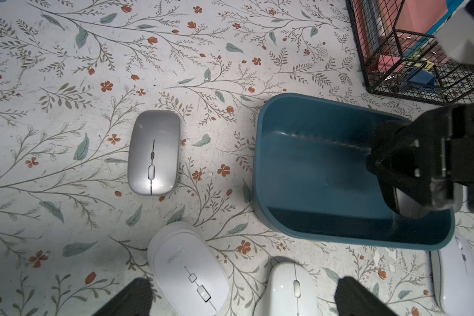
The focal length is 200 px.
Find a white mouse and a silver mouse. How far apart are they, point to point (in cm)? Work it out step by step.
White mouse: at (455, 266), depth: about 25.6 cm
Silver mouse: at (156, 132), depth: about 23.8 cm
Offset across the image: about 41.3 cm
Depth offset = 25.6 - 23.8 = 1.8 cm
Distance = sqrt(offset across the image^2 + depth offset^2) = sqrt(41.3^2 + 1.8^2) = 41.3 cm
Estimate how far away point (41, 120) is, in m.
0.243
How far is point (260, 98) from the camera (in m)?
0.317
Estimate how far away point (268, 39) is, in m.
0.363
